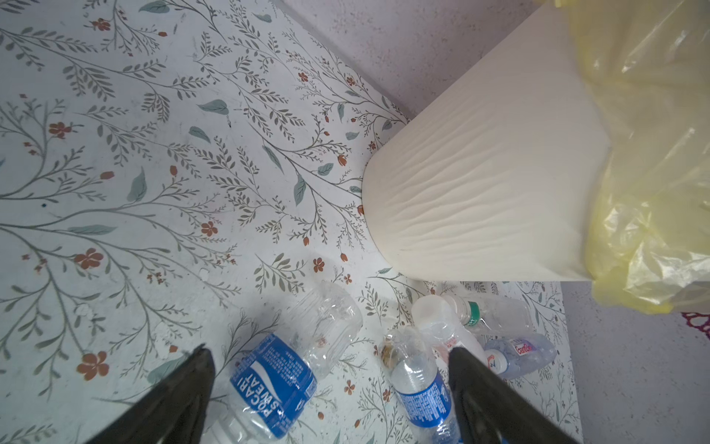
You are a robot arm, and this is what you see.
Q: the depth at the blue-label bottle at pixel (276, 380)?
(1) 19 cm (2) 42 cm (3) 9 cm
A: (1) 19 cm
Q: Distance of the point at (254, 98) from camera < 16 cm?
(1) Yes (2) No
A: (2) No
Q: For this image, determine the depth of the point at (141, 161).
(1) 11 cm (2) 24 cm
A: (2) 24 cm
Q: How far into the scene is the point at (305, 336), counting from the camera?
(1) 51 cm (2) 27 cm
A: (2) 27 cm
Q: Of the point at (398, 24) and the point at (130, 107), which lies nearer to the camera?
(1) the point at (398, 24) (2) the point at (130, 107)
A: (2) the point at (130, 107)
